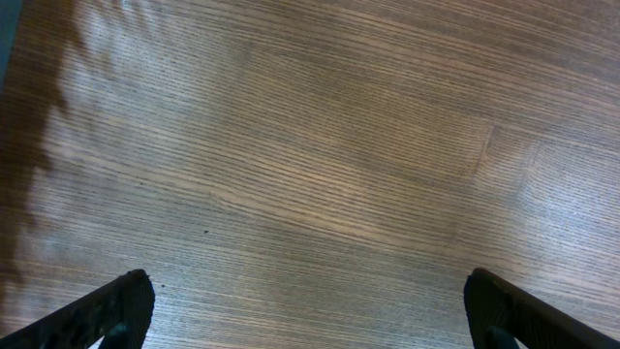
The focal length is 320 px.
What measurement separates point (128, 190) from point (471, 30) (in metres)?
0.237

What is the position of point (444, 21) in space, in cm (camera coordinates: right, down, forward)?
(8.4, -9.6, 19.6)

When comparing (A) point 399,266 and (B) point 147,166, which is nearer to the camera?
(B) point 147,166

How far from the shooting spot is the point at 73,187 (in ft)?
0.618

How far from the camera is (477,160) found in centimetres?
21.1

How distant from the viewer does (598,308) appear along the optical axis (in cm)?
23.6

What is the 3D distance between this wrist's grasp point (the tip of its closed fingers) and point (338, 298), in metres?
0.131

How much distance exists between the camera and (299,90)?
193 mm

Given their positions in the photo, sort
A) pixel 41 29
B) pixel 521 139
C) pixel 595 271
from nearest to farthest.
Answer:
pixel 41 29
pixel 521 139
pixel 595 271

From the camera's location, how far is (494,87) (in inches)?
8.06

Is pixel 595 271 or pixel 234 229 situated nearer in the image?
pixel 234 229

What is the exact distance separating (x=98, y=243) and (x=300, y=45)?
175 mm

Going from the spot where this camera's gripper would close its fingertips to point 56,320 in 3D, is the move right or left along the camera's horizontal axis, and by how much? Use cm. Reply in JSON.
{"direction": "left", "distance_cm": 5.1}

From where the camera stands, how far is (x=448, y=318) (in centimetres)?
22.5

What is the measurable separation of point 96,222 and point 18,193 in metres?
0.046

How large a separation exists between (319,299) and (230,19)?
18.6 cm

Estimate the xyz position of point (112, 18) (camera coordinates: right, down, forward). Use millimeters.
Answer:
(-113, -89, 178)

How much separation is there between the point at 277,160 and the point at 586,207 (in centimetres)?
22.3

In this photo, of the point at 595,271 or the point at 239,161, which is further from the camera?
the point at 595,271

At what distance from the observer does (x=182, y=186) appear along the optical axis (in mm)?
194

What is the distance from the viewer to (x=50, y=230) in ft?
0.625

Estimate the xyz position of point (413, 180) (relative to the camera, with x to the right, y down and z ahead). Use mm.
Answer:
(68, 4, 208)

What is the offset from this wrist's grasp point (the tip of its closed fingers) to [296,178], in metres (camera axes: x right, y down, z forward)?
(-0.008, -0.031, 0.105)

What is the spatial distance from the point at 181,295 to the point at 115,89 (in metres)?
0.134

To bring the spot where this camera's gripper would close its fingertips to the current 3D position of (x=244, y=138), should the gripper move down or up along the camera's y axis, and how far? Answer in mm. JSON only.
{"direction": "up", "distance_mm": 56}

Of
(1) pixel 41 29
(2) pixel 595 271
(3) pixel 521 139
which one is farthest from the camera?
(2) pixel 595 271

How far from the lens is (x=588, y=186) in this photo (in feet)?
0.726
